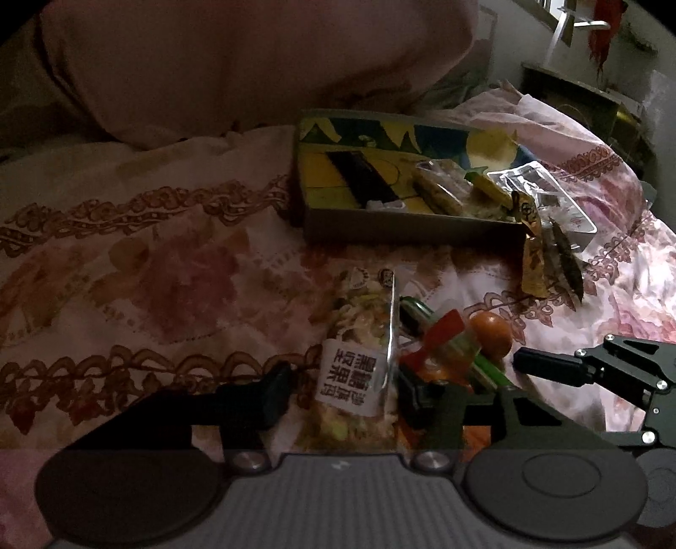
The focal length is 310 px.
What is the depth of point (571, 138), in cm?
42.1
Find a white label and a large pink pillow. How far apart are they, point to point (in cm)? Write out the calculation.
White label: pixel (359, 351), depth: about 13.8 cm
Large pink pillow: pixel (254, 63), depth: about 43.1 cm
Difference in the image plane: about 46.2 cm
Depth difference = 43.1 - 13.8 = 29.3 cm
Total distance = sqrt(difference in the image plane^2 + depth difference^2) = sqrt(46.2^2 + 29.3^2) = 54.7 cm
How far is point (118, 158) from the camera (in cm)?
28.1
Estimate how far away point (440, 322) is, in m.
0.162
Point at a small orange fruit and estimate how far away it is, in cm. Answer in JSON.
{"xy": [492, 334], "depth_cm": 17.8}
